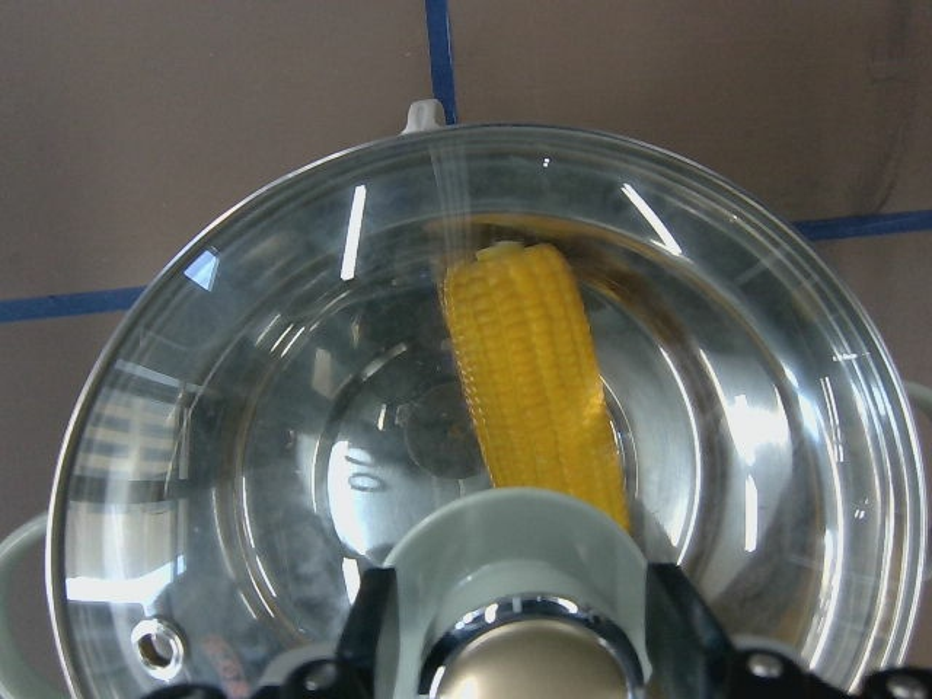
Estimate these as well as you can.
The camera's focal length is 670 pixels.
Query: Up-down offset from the TCP line to the corn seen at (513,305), per the wrist camera? Don't use digits.
Result: up by seven centimetres
Query: Determine if the end effector, advanced 10 centimetres along its pointing direction, would still be short of the corn.
Result: no
